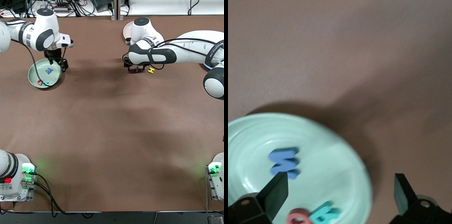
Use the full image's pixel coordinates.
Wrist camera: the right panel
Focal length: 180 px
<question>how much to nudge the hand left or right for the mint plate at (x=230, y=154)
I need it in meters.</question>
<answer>left: 0.14 m</answer>
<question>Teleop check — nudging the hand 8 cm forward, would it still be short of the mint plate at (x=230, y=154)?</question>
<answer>nope</answer>
